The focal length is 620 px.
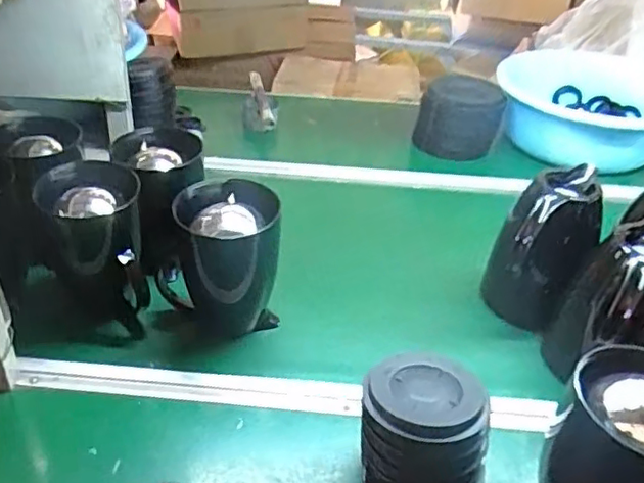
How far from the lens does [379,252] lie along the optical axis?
3.458 feet

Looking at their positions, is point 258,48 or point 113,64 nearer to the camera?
point 113,64

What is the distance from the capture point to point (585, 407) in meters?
0.582

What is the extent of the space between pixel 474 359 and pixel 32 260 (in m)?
0.637

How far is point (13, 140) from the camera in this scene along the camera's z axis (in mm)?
856

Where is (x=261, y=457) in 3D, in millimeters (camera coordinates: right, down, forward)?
(-68, 240, 680)

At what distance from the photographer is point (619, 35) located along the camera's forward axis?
6.544 feet

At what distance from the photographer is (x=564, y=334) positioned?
83.8cm

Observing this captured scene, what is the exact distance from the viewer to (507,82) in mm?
1405

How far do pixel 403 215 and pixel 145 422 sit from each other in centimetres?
61.6

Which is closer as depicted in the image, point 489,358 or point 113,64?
point 489,358

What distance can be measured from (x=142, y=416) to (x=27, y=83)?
2.171 feet

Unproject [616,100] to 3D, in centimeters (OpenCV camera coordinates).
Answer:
(64.6, -31.0, 145.2)

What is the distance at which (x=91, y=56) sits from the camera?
104.3cm

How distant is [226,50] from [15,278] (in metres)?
1.268

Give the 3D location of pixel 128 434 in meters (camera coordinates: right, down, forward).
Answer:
(-0.221, 0.220, 0.688)

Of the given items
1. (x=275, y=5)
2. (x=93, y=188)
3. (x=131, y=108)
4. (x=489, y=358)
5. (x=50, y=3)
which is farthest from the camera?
(x=275, y=5)

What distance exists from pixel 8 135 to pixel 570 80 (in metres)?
1.168

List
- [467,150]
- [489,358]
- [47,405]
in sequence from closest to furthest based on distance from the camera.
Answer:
1. [47,405]
2. [489,358]
3. [467,150]

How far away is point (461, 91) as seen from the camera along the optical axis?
49.50 inches

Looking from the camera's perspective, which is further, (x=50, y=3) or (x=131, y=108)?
(x=131, y=108)

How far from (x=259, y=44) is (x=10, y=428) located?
153.0cm

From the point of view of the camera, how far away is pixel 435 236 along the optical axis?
3.581 feet
